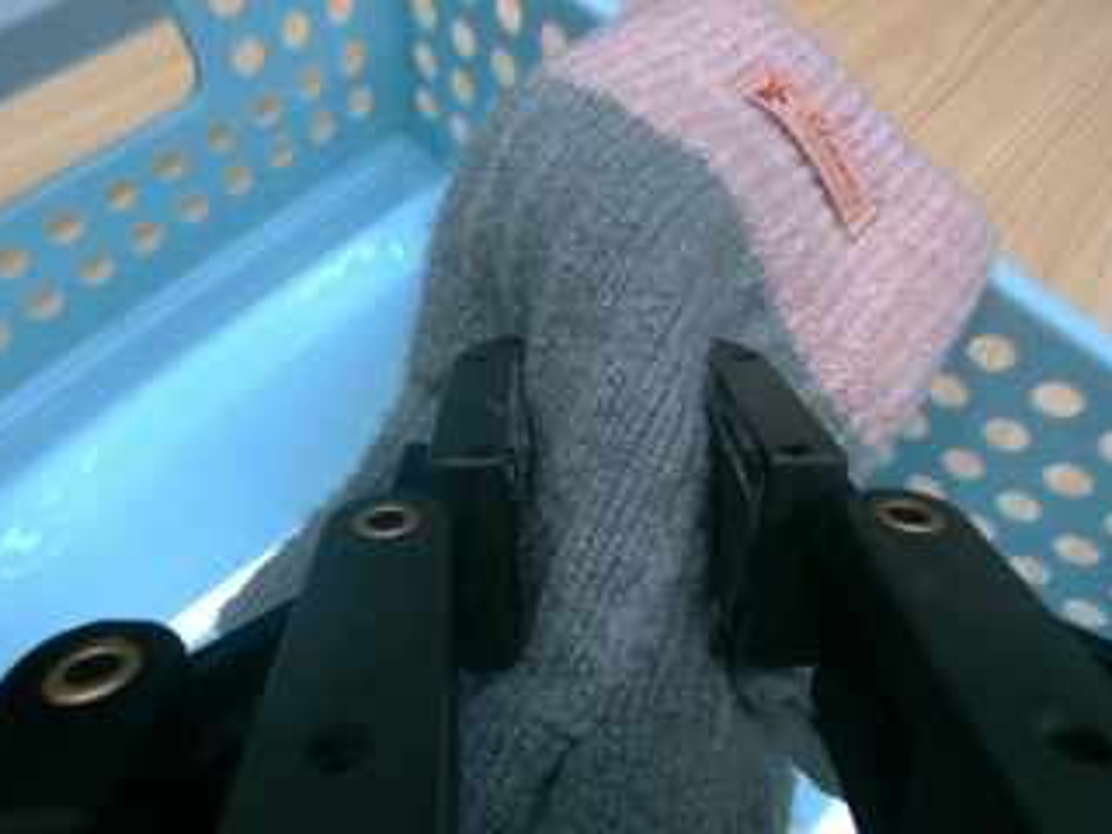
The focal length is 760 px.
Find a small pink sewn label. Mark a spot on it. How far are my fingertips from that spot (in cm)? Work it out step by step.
Where the fingertips would meet: at (589, 384), depth ≈ 10.8 cm
Small pink sewn label: at (811, 147), depth ≈ 11.5 cm
Forward = object depth - fingertip depth = 11.5 - 10.8 = 0.7 cm
Right of the fingertips ≈ 3.4 cm
Down from the fingertips ≈ -3.6 cm
Total distance = √(forward² + right² + down²) = √(0.7² + 3.4² + (-3.6)²) = 5.0 cm
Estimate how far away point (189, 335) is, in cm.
21.0
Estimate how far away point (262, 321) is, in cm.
21.5
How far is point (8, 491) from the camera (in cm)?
18.7
